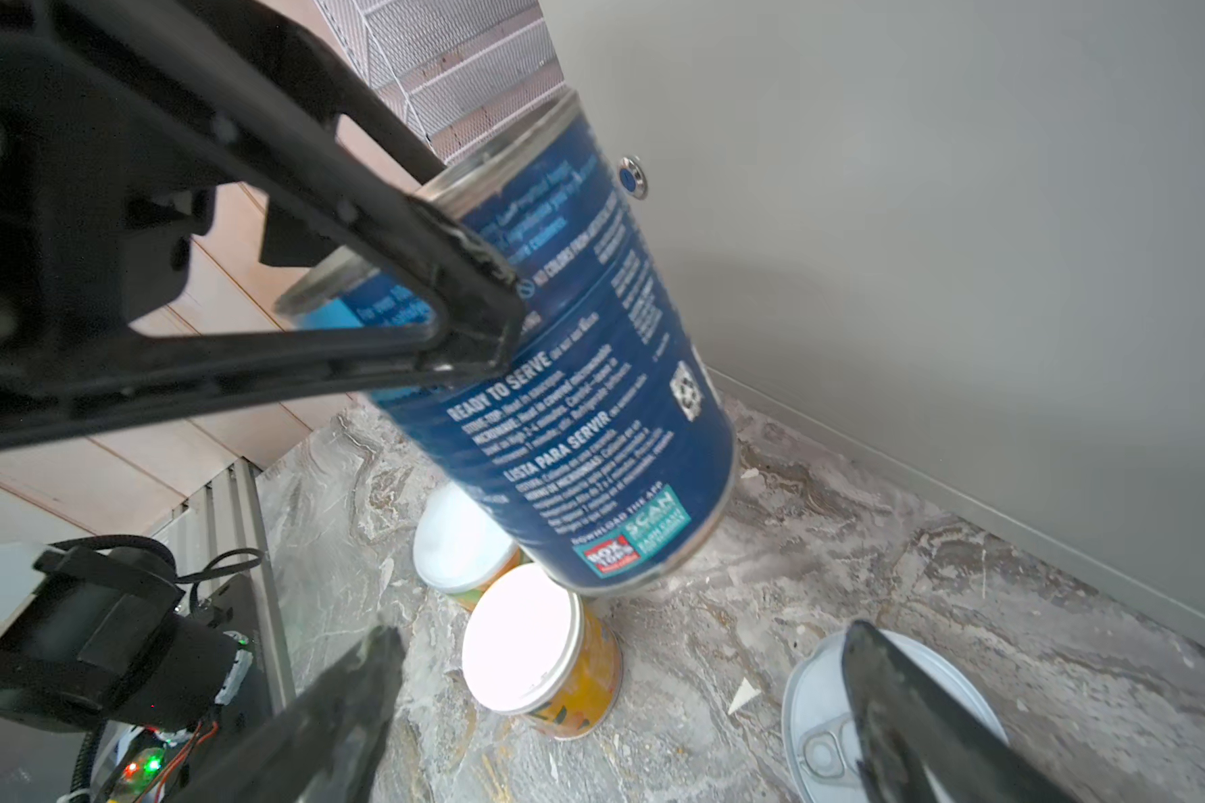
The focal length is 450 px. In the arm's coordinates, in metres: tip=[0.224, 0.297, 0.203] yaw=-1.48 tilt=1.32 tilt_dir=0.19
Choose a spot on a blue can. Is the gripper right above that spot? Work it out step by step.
Blue can: pixel (592, 449)
Going straight down, the gripper lands at: (747, 799)
Error right in the image ≈ 0.002 m
Error up in the image ≈ 0.034 m
Image right, in the arm's axes = (cos(yaw), sin(yaw)) = (cos(-1.48), sin(-1.48)) = (0.091, -0.996)
Image up, in the arm's axes = (-sin(yaw), cos(yaw)) = (0.996, 0.091)
Move = error right × image right + error up × image up = 0.002 × (0.091, -0.996) + 0.034 × (0.996, 0.091) = (0.034, 0.001) m
Target = tip + move = (0.224, 0.297) + (0.034, 0.001) = (0.258, 0.298) m
Length of the move = √(0.034² + 0.001²) = 0.034 m
Lined up (within 0.02 m)? 0.034 ≥ 0.02, so no
